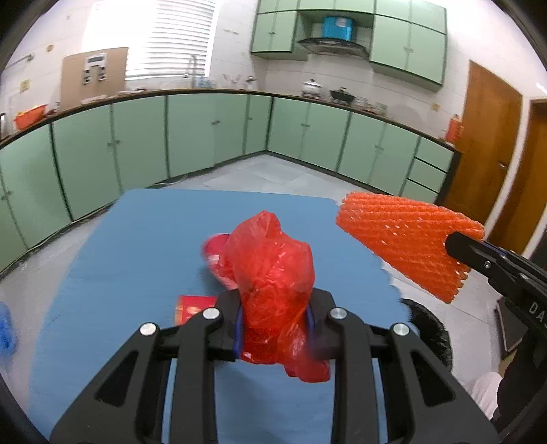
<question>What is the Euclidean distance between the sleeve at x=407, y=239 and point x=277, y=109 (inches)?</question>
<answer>96 inches.</answer>
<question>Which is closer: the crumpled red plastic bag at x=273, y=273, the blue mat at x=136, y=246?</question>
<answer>The crumpled red plastic bag.</answer>
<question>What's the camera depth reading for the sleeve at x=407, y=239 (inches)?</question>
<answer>5 inches.</answer>
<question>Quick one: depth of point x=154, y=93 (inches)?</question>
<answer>41 inches.</answer>
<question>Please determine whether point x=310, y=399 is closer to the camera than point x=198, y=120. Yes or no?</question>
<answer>Yes.</answer>
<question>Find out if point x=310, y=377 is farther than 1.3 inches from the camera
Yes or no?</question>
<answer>Yes.</answer>
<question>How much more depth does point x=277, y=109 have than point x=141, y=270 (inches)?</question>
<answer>75 inches.</answer>
